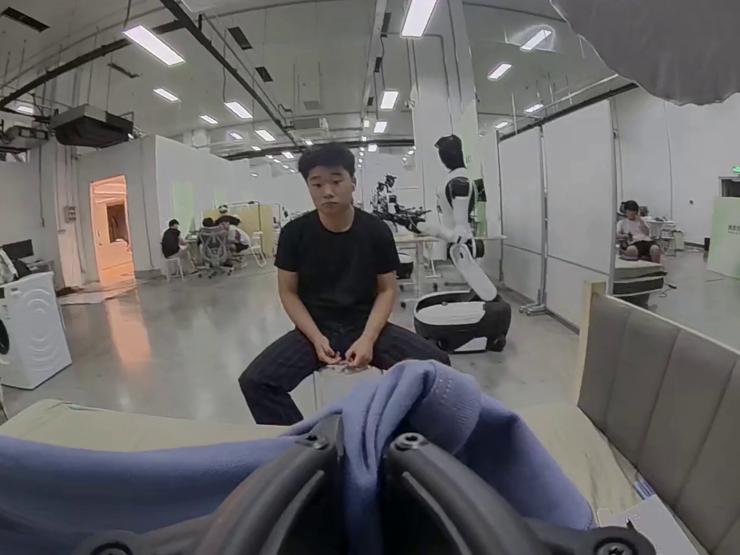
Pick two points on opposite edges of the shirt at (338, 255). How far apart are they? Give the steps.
Real span ≈ 44.9 cm
Endpoints: (308, 212), (372, 305)
Span in pixels = √((372 − 308)² + (305 − 212)²) = 113 px
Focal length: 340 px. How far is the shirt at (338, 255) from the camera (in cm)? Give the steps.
Depth = focal length × real span / span in pixels = 340 × 44.9 / 113 = 135.1 cm
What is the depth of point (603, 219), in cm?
200.8
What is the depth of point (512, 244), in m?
3.657
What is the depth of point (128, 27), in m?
2.495
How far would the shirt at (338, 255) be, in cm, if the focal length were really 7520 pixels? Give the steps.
Depth = focal length × real span / span in pixels = 7520 × 44.9 / 113 = 2988.0 cm
